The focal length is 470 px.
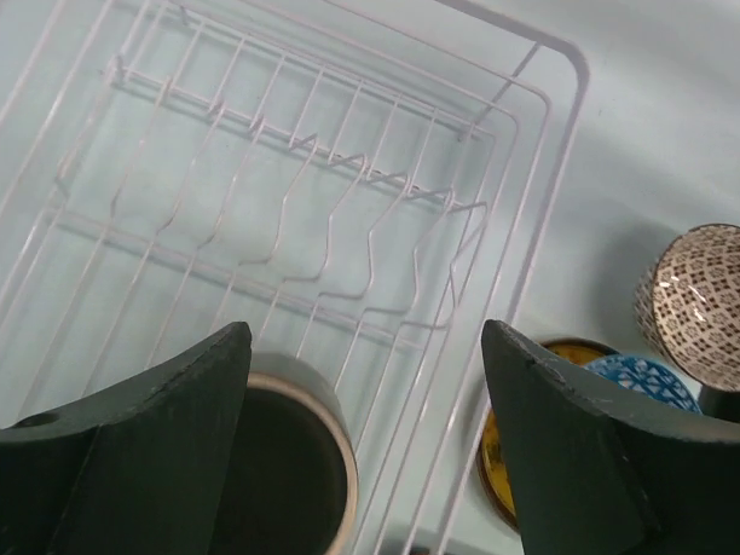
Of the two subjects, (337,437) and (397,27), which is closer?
(337,437)

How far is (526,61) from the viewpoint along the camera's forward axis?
0.341 meters

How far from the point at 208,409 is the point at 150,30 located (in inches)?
13.13

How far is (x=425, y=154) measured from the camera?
362mm

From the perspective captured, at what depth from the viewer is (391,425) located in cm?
33.5

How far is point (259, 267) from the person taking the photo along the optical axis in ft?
1.099

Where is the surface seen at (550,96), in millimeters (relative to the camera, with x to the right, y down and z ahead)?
(148, -148, 384)

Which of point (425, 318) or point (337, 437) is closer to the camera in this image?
point (337, 437)

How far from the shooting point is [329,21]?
0.364 m

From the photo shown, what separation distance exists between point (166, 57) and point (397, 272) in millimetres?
231

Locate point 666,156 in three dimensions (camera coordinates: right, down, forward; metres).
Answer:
(0.250, -0.102, 0.393)

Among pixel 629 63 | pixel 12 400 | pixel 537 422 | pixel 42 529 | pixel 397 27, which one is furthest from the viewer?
pixel 629 63

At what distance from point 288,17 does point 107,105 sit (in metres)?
0.148

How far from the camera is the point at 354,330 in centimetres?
34.0

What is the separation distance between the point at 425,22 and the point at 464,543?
396 mm

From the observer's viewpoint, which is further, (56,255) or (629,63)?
(629,63)

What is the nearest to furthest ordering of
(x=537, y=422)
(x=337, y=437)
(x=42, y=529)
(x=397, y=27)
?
(x=42, y=529) → (x=537, y=422) → (x=337, y=437) → (x=397, y=27)

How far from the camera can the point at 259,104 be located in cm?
34.9

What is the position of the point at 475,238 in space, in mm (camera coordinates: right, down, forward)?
(81, -30, 361)

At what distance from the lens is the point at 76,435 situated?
65mm

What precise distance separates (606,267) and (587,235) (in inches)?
1.18

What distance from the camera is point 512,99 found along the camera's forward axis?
37.9 cm

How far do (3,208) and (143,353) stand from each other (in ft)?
0.436
